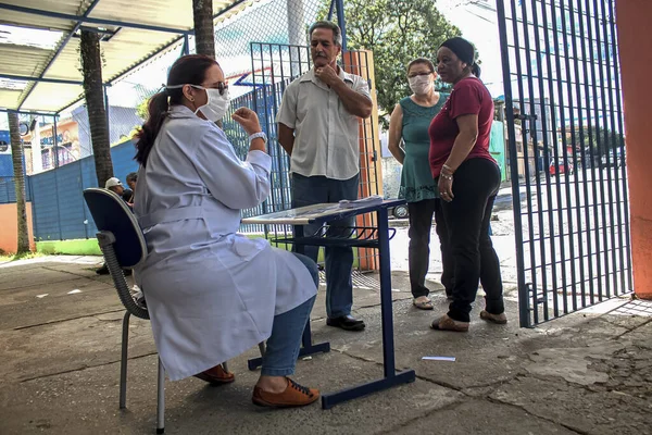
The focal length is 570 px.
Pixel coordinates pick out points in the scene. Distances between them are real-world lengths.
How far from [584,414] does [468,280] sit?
4.22 ft

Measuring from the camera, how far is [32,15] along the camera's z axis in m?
7.83

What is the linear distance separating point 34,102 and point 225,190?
529 inches

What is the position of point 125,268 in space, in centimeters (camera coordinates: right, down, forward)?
(-84, 21, 238)

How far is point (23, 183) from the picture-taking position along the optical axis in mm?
15344

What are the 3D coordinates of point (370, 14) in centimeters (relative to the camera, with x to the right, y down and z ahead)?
(145, -668, 1867)

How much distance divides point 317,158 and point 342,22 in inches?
113

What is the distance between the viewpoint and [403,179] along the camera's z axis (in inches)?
174

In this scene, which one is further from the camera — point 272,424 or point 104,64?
point 104,64

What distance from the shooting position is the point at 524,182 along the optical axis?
3562 millimetres

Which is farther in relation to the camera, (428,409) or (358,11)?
(358,11)

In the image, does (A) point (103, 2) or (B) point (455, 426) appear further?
(A) point (103, 2)

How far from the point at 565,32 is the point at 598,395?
2473 mm

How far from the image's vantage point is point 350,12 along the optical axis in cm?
1878

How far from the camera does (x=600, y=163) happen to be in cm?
405

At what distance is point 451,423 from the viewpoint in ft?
7.32

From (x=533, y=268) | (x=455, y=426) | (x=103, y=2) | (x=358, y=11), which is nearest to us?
(x=455, y=426)

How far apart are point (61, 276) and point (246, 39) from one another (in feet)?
15.3

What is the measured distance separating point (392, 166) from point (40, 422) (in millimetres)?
20886

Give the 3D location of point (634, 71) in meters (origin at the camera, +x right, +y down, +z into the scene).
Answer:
(2.13, -1.01, 3.92)

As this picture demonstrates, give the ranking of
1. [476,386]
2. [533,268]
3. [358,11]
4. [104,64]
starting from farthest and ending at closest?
[358,11] > [104,64] > [533,268] > [476,386]

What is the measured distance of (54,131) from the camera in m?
15.5

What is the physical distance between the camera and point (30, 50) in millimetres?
9469
